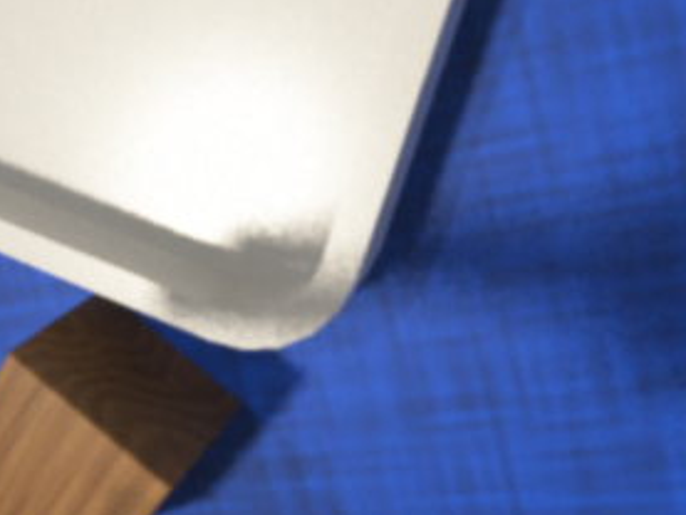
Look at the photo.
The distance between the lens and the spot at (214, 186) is 159 mm.
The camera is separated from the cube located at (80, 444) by 145 mm.
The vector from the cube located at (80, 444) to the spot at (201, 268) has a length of 34 mm.
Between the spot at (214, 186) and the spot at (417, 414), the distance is 47 mm.
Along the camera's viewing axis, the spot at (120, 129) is 160 mm out.
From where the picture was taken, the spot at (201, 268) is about 162 mm away.
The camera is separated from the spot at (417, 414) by 165 mm.
